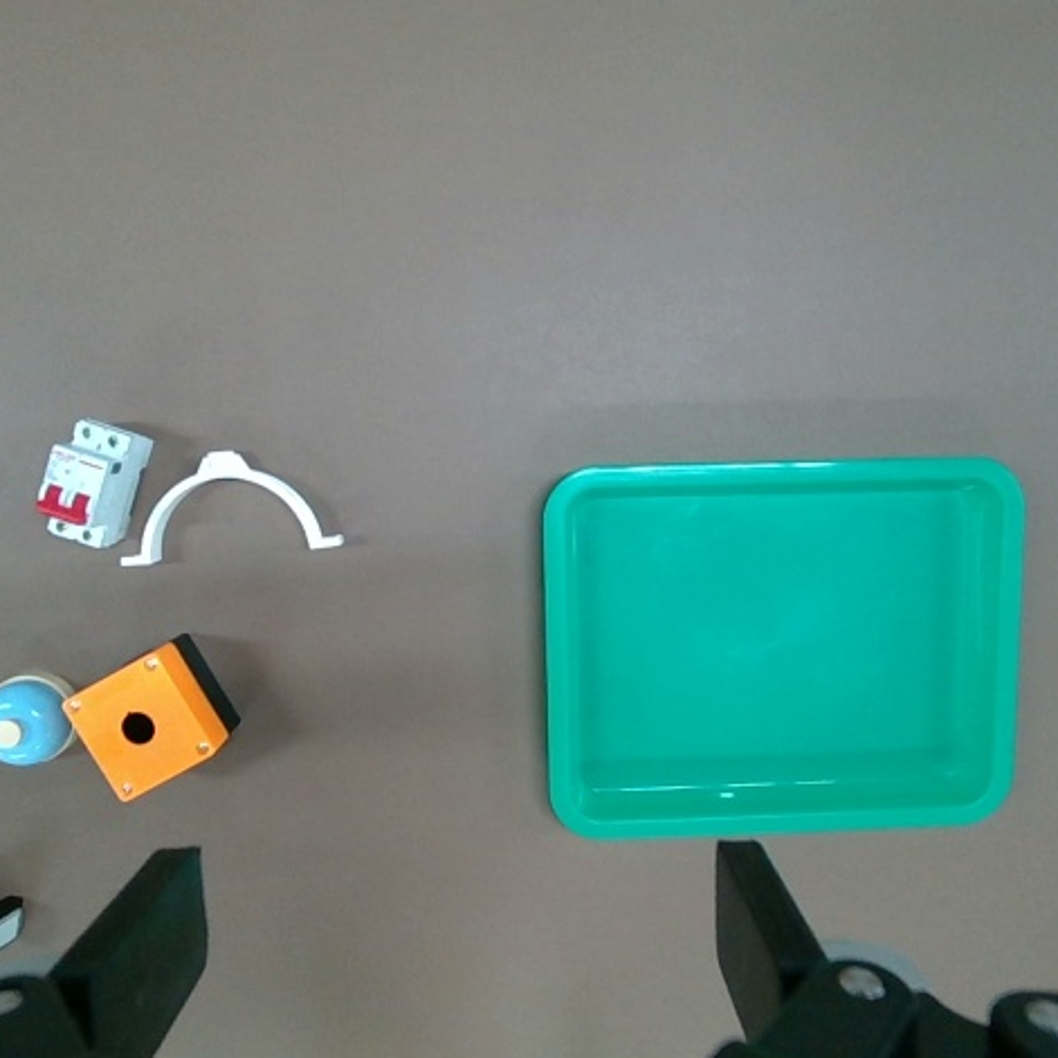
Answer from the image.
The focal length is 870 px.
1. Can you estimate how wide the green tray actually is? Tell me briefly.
33.1 cm, roughly.
